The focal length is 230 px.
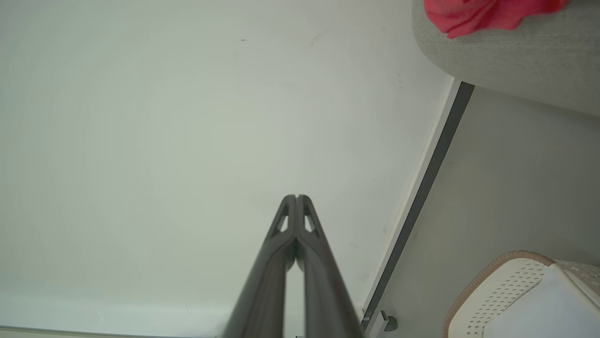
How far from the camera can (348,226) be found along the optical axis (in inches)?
30.21

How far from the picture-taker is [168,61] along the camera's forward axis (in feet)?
1.669

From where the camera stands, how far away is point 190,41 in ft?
1.612

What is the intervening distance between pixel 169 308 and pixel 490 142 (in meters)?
1.239

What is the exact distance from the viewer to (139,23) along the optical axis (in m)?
0.469

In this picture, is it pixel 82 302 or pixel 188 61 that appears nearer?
pixel 188 61

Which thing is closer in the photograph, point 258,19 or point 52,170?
point 258,19

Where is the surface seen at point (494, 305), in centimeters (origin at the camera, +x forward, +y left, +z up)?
(38.7, -34.8, -20.7)

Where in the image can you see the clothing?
[483, 13]

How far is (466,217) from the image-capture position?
0.595 m

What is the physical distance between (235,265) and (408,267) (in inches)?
25.06

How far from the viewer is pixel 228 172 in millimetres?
650

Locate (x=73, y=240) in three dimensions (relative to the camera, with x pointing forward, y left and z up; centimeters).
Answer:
(74.2, 75.8, -17.3)

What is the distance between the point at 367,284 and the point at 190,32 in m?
0.989

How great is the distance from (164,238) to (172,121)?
1.328ft

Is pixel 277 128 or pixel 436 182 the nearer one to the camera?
pixel 277 128

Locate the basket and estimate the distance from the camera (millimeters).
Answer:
(497, 281), 353 millimeters

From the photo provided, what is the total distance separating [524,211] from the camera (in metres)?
0.447

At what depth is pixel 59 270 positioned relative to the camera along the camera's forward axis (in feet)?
2.653

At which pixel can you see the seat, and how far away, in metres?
(516, 61), 0.173 metres
